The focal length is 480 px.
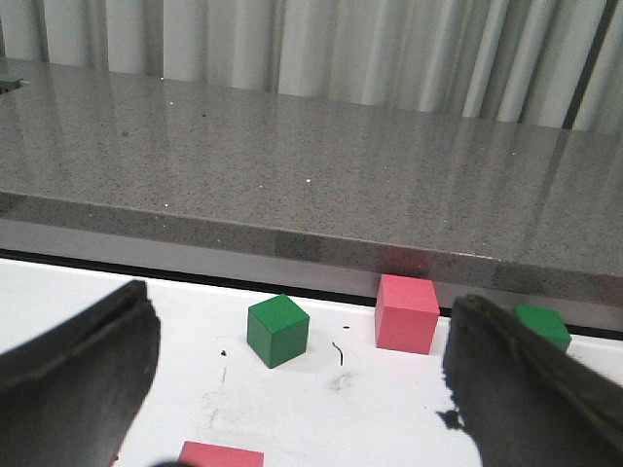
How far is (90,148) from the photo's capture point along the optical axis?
2.393 feet

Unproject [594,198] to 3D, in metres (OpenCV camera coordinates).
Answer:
(0.438, -0.020, 0.748)

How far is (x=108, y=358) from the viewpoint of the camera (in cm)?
8.6

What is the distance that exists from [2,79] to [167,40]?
35.0 cm

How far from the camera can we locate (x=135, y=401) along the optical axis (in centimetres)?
9.9

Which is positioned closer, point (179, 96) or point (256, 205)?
point (256, 205)

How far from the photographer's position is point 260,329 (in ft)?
1.619

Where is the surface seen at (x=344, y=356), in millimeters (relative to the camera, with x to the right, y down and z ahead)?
(35, 159, 525)

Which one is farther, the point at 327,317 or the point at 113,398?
the point at 327,317

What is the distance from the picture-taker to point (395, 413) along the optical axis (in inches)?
18.32

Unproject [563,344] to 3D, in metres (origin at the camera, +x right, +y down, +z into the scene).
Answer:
(0.266, 0.141, 0.510)

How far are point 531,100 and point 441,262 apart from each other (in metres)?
0.724

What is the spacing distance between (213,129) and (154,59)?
16.95 inches

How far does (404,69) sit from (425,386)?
0.790 metres

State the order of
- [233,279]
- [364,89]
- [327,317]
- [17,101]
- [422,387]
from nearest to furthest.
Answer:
1. [422,387]
2. [327,317]
3. [233,279]
4. [17,101]
5. [364,89]

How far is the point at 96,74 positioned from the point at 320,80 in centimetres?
51.9

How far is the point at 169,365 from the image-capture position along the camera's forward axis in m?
0.491

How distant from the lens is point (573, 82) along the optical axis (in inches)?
41.27

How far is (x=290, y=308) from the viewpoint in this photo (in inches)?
20.09

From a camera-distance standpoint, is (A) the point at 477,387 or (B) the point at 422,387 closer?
(A) the point at 477,387

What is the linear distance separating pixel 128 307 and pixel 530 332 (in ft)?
0.250

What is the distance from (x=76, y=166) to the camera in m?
0.666

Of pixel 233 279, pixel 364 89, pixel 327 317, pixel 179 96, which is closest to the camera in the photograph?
pixel 327 317
